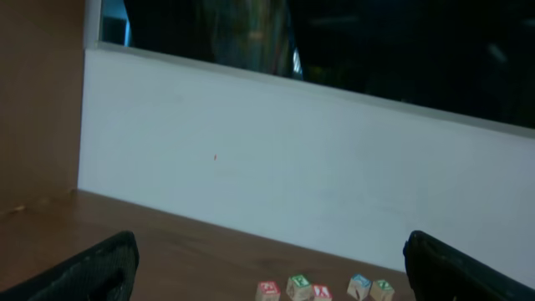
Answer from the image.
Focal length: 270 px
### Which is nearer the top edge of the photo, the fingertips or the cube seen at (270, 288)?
the fingertips

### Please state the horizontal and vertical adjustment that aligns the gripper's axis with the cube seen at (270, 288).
right 2 millimetres, down 329 millimetres

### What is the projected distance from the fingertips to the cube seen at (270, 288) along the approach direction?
230 millimetres

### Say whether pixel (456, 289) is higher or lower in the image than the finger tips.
lower

